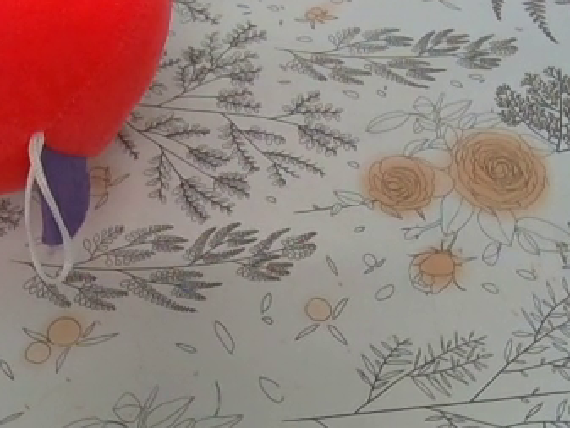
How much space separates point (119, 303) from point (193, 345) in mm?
32

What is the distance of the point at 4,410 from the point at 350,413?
115 mm

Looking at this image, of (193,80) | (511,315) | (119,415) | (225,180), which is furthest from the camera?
(193,80)

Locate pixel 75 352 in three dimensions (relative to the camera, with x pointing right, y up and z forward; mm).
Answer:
(-73, -48, 227)

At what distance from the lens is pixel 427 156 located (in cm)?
27.8

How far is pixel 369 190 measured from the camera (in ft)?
0.879

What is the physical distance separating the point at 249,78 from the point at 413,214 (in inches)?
3.67

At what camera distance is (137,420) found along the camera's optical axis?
0.217 metres

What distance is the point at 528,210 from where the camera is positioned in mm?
268

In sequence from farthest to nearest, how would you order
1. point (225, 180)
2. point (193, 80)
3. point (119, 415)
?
point (193, 80)
point (225, 180)
point (119, 415)

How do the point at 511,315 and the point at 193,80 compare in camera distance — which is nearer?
the point at 511,315

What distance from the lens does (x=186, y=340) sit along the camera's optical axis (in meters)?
0.232

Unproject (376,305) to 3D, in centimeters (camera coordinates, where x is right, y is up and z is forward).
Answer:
(3.3, -3.3, 24.3)

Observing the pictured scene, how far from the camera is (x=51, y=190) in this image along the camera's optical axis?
0.664ft

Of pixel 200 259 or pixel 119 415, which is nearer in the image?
pixel 119 415

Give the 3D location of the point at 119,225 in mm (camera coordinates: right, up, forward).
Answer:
(-63, -5, 253)

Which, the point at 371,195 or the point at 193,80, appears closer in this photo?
the point at 371,195

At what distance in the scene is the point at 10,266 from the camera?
9.52 inches

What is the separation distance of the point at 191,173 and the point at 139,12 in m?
0.077

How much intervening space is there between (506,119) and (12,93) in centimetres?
20.1

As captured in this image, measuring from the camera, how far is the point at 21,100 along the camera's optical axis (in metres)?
0.189

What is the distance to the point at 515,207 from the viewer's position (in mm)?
268
